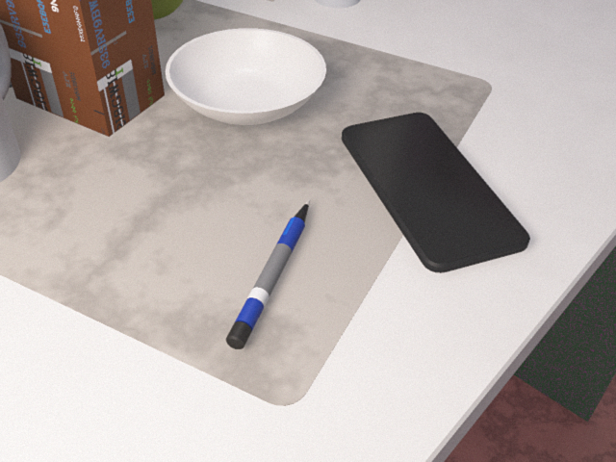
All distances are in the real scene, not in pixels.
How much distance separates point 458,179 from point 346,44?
0.677 ft

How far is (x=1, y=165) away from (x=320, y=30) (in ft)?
1.015

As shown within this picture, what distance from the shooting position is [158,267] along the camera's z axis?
16.74 inches

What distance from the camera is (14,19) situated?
1.606 feet

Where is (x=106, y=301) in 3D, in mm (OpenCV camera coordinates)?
(-117, 41, 405)

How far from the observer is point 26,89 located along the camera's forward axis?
0.535 metres

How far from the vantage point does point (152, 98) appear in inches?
21.47

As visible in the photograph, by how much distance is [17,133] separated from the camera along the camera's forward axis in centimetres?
51.9

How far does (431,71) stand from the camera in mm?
593

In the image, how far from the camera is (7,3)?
1.583ft

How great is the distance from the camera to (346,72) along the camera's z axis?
58.9 cm

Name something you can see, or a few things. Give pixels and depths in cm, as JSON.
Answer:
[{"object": "bowl", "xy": [245, 74], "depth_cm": 57.5}, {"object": "pen", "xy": [267, 281], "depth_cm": 40.4}]

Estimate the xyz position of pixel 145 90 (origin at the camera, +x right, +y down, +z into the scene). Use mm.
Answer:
(-124, -107, 535)

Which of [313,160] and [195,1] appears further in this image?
[195,1]

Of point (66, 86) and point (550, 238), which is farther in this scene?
point (66, 86)

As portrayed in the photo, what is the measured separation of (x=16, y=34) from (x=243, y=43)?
173mm

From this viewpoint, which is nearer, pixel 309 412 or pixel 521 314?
pixel 309 412

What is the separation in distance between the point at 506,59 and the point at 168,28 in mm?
303
